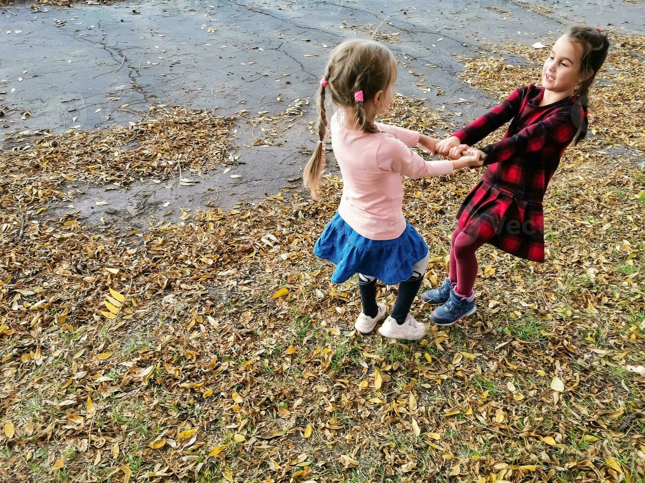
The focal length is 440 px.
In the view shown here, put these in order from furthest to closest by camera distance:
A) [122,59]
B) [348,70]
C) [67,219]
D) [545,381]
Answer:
[122,59] > [67,219] > [545,381] > [348,70]

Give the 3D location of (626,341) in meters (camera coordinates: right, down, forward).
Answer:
(1.91, 0.63, 2.78)

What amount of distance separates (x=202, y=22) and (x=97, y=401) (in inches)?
307

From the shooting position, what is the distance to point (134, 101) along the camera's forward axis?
18.1 feet

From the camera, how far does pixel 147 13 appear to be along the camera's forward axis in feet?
28.5

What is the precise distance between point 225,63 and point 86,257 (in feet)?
14.4

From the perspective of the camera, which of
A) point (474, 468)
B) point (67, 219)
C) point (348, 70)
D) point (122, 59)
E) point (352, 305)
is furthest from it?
point (122, 59)

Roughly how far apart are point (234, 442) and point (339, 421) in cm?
56

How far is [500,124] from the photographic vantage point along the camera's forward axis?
7.59ft

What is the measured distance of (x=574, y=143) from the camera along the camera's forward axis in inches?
82.4

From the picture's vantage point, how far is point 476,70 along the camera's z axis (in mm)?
6609

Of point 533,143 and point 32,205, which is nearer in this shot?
point 533,143

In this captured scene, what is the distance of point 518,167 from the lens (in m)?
2.17

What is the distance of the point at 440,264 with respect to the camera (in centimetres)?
338

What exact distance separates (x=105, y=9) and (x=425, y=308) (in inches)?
361

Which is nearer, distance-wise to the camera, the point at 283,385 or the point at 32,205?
the point at 283,385

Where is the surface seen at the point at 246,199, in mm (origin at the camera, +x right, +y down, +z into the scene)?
(-705, -389, 4078)

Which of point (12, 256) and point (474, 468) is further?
point (12, 256)

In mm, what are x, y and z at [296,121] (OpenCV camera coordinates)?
(-309, -1447, 5328)

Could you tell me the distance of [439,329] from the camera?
2.86m

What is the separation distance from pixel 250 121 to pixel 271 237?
218 cm

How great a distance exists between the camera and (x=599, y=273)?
329cm

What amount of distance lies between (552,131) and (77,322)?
3006 millimetres
